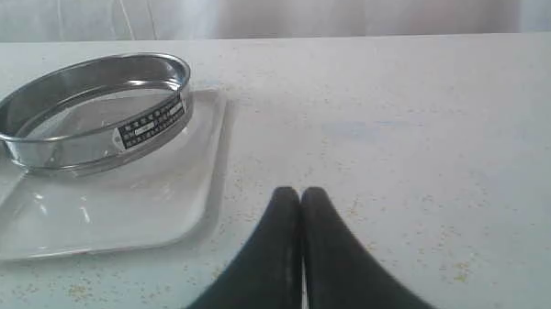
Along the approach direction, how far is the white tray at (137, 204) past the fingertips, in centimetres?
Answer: 25 centimetres
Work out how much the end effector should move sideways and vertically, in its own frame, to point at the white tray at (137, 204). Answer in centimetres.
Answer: 14 centimetres to the left / 16 centimetres down
